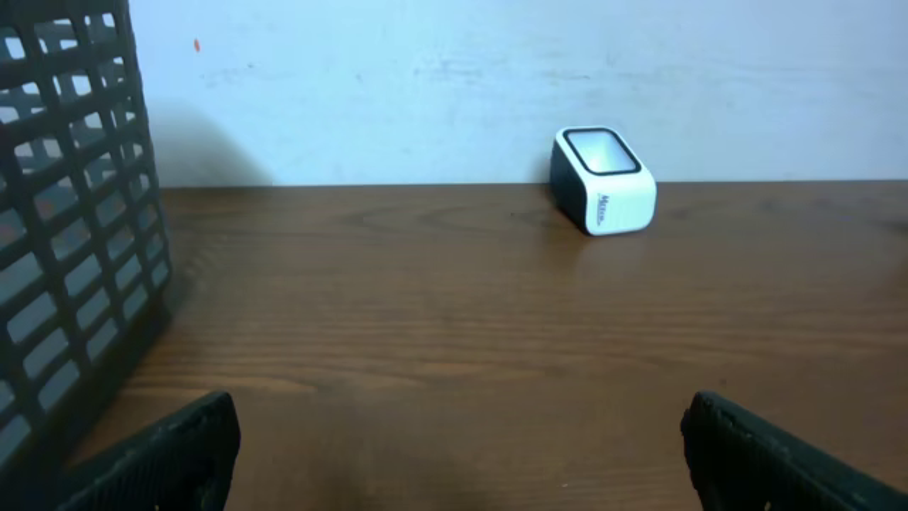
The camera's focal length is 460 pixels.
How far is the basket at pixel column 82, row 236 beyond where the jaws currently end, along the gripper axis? 6.1 in
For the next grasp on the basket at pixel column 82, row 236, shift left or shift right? left
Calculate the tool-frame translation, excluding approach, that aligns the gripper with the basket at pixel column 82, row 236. 8.0 in to the left / 1.0 in down
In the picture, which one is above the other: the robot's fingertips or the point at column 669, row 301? the point at column 669, row 301
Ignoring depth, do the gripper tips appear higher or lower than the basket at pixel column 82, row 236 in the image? lower
